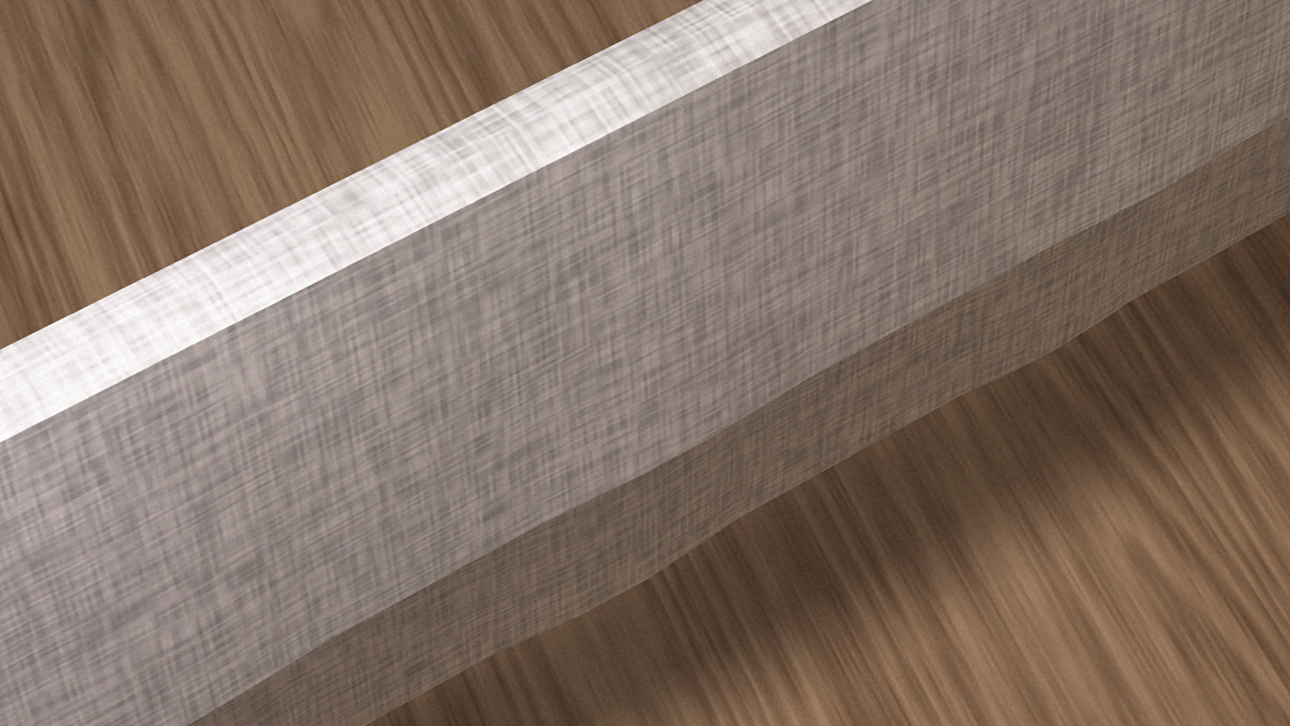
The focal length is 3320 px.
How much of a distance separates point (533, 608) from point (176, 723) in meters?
0.120

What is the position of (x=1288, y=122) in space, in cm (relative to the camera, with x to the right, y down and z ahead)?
(15.0, -5.6, 77.3)

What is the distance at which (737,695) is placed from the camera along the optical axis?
810 mm

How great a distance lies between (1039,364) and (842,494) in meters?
0.068

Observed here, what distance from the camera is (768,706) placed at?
0.808 meters

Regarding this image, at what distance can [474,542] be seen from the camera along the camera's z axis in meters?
0.644

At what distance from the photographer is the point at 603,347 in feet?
2.053

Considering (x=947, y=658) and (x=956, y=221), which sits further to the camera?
(x=947, y=658)

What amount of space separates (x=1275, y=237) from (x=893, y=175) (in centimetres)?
28.1

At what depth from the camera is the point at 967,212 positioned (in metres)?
0.668

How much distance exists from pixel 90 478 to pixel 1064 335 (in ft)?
0.952

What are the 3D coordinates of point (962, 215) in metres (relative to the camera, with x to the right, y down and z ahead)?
(0.064, -0.030, 0.668)

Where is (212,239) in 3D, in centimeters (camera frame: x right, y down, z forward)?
(-11.8, -3.4, 90.4)

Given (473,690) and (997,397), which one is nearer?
(473,690)

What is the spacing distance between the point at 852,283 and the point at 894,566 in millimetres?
186

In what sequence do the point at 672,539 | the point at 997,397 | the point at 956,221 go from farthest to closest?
the point at 997,397
the point at 672,539
the point at 956,221

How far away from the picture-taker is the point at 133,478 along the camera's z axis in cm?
57.0

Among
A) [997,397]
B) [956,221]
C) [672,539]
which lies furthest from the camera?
[997,397]

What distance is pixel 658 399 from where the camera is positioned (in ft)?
2.121

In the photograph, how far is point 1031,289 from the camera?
2.475ft

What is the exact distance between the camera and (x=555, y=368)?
62.1cm

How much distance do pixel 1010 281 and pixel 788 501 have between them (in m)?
0.122
